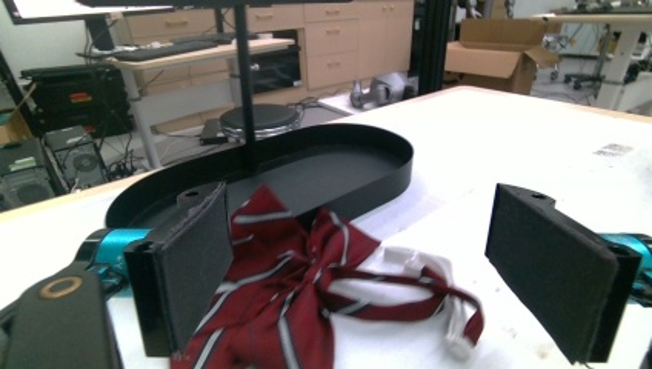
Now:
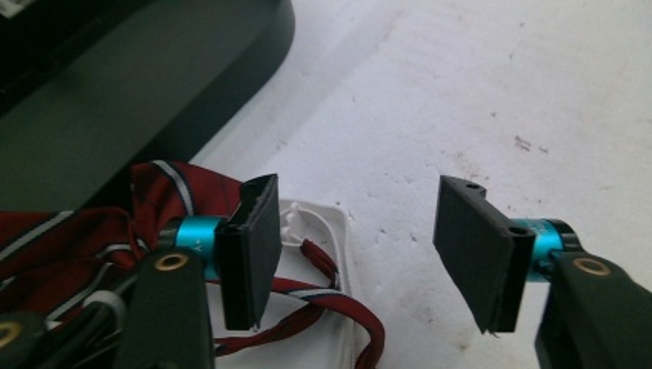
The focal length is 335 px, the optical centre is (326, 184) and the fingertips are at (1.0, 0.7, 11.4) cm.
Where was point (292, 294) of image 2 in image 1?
[420, 281]
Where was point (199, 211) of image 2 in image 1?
[350, 248]
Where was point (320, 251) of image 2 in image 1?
[436, 271]
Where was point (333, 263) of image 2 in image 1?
[445, 277]
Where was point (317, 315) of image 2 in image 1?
[435, 307]
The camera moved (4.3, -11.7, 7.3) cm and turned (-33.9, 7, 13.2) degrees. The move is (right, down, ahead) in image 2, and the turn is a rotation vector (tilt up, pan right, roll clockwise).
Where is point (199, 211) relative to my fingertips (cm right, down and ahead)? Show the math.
In image 1: (350, 248)
Lens distortion: small
With the camera's turn undone = (350, 248) rotated by (33.9, -7, -13.2) degrees = (299, 40)
Shift in y = 40 - 211 = -171 px
Pixels from centre = 40 - 184 = -144 px
Depth = (focal length * move down - pixels from centre * move ahead) / shift = (335 * (-11.7) - (-144) * 7.3) / (-171) = (-3919.5 - (-1051.2)) / (-171) = -2868.3 / (-171) = 16.8 cm
Right of the camera = (x - centre x) * depth / focal length = (199 - 326) * 16.8 / 335 = -6.4 cm
Down from the camera = (y - centre y) * depth / focal length = (211 - 184) * 16.8 / 335 = 1.4 cm
Offset = (right, down, depth) - fingertips = (-6.4, 1.4, 16.8) - (1.0, 0.7, 11.4) = (-7.4, 0.7, 5.4) cm
Between the fingers? no
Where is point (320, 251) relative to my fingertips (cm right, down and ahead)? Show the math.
In image 1: (436, 271)
Lens distortion: small
With the camera's turn undone = (436, 271) rotated by (33.9, -7, -13.2) degrees = (389, 45)
Shift in y = 45 - 251 = -206 px
Pixels from centre = 45 - 184 = -139 px
Depth = (focal length * move down - pixels from centre * move ahead) / shift = (335 * (-11.7) - (-139) * 7.3) / (-206) = (-3919.5 - (-1014.7)) / (-206) = -2904.8 / (-206) = 14.1 cm
Right of the camera = (x - centre x) * depth / focal length = (320 - 326) * 14.1 / 335 = -0.3 cm
Down from the camera = (y - centre y) * depth / focal length = (251 - 184) * 14.1 / 335 = 2.8 cm
Offset = (right, down, depth) - fingertips = (-0.3, 2.8, 14.1) - (1.0, 0.7, 11.4) = (-1.3, 2.1, 2.7) cm
Between the fingers? no
